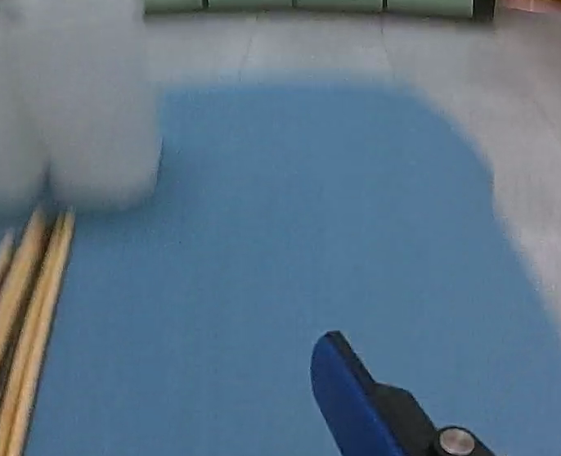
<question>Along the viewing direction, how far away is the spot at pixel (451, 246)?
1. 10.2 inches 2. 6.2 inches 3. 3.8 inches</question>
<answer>1. 10.2 inches</answer>
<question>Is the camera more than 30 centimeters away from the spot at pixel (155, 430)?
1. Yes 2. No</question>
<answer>2. No</answer>
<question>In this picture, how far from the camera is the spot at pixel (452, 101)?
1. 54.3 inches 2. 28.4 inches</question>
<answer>1. 54.3 inches</answer>
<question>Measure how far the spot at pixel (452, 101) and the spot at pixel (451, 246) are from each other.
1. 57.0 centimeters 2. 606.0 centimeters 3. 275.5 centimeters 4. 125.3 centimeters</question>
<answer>4. 125.3 centimeters</answer>
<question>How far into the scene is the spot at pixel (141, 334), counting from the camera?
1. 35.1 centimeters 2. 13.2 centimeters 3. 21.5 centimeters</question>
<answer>3. 21.5 centimeters</answer>
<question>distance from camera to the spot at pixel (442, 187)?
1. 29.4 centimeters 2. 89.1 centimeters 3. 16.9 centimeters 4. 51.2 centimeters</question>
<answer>1. 29.4 centimeters</answer>
